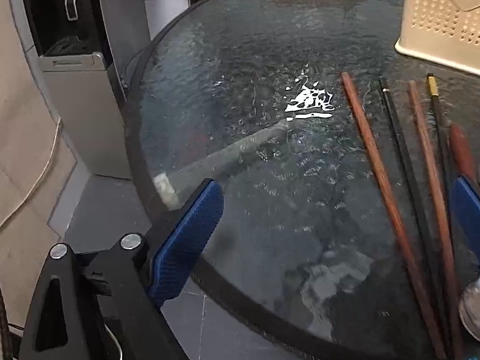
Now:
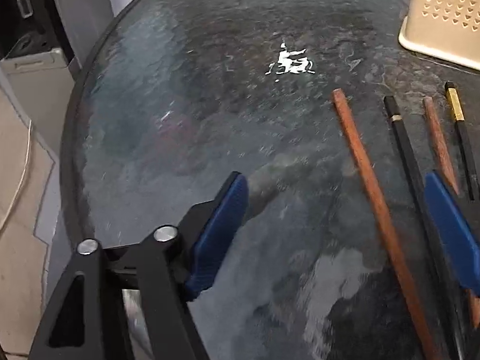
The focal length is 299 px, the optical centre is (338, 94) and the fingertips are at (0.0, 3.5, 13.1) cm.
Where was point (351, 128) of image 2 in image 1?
[355, 103]
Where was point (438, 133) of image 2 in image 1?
[418, 103]
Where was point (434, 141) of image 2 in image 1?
[414, 109]
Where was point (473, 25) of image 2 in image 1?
[449, 32]
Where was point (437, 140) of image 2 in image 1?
[416, 108]
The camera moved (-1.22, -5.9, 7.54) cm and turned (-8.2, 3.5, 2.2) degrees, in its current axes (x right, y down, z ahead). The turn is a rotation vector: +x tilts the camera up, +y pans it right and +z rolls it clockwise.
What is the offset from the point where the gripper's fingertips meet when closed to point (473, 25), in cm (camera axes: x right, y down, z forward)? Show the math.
In image 1: (449, 32)
Lens distortion: too large to triangulate
Depth by eye ≈ 22.8 cm
Right of the camera ≈ 11.4 cm
Down from the camera ≈ -5.8 cm
From the fingertips = (right, down, depth) - fingertips = (11.4, -5.8, 22.8) - (0.0, 3.5, 13.1) = (11.4, -9.3, 9.7) cm
Would the fingertips close on that exact spot? no
